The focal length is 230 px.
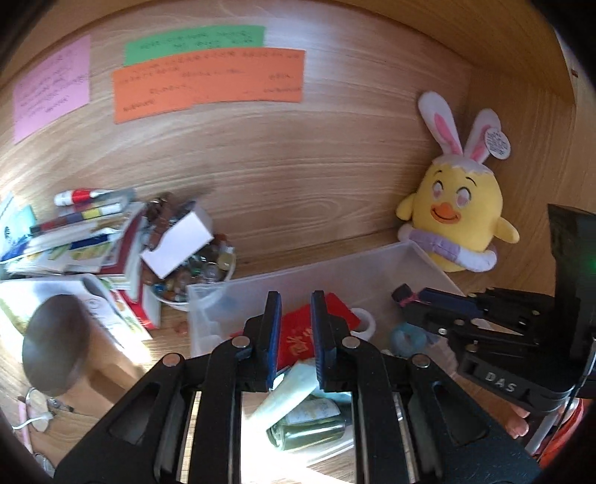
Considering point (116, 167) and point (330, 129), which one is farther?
point (330, 129)

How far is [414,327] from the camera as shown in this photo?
202 millimetres

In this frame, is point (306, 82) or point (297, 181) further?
point (297, 181)

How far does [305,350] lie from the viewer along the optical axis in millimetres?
197

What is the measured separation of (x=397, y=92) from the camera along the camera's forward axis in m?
0.248

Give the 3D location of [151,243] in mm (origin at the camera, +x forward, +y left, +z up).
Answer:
(167, 126, -2)

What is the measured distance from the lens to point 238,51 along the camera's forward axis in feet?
0.546

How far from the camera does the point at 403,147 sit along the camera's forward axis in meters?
0.309

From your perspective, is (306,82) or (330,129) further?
(330,129)

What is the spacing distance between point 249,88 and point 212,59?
0.054m

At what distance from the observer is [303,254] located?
350 millimetres

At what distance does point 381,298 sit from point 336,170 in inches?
7.11

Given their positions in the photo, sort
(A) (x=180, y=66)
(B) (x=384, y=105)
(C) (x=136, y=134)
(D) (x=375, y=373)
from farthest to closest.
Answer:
(B) (x=384, y=105), (C) (x=136, y=134), (A) (x=180, y=66), (D) (x=375, y=373)

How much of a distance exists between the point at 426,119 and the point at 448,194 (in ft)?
0.392

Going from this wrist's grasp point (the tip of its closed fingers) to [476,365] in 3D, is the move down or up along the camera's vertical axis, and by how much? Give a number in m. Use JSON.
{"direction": "down", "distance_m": 0.031}

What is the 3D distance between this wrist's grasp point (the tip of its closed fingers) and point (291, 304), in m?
0.114

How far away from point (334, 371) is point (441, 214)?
0.293 meters

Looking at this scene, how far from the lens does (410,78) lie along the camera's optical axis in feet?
0.776

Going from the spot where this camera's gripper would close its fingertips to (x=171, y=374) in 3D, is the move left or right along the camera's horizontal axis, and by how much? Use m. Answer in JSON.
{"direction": "left", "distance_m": 0.043}

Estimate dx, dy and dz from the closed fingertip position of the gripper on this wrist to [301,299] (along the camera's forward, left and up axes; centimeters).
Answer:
(10.9, -0.4, -2.8)

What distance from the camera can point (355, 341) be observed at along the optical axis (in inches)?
3.13

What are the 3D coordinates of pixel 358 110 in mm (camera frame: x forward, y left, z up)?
(253, -77, 167)

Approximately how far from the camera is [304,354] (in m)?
0.194

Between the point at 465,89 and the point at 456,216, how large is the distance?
0.835 ft

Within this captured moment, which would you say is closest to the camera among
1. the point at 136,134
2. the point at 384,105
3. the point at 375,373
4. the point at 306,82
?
the point at 375,373

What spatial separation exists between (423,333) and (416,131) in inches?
11.47

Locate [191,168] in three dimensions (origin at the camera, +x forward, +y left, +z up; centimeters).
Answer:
(23.0, 12.1, 8.1)
